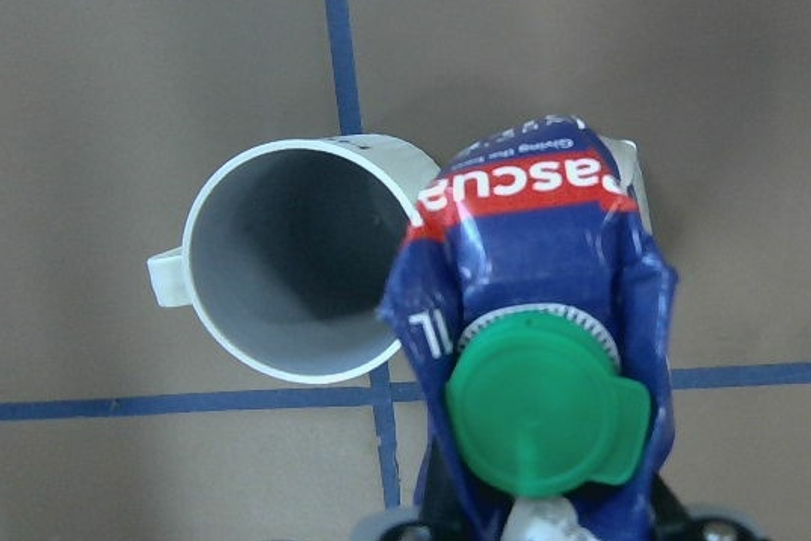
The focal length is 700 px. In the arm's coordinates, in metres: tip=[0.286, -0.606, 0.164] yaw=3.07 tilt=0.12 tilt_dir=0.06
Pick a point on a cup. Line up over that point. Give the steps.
Cup: pixel (280, 263)
Where the gripper would land: (536, 480)
Offset right in the picture ≈ -0.114 m
Offset up in the picture ≈ 0.029 m
Picture right, in the arm's axes = (cos(yaw), sin(yaw)) = (cos(3.07), sin(3.07)) = (-0.997, 0.072)
Picture up, in the arm's axes = (-sin(yaw), cos(yaw)) = (-0.072, -0.997)
Move = offset right × picture right + offset up × picture up = -0.114 × (-0.997, 0.072) + 0.029 × (-0.072, -0.997) = (0.112, -0.037) m
Target = tip + move = (0.286, -0.606) + (0.112, -0.037) = (0.398, -0.643) m
Length of the move = √(0.112² + (-0.037)²) = 0.118 m
Already lined up (within 0.02 m)? 0.118 ≥ 0.02, so no
